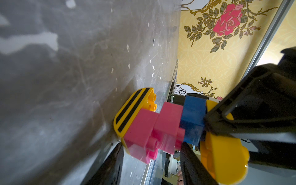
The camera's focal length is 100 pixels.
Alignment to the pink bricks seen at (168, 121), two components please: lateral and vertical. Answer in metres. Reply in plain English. The move is 0.016 m right and 0.025 m up.
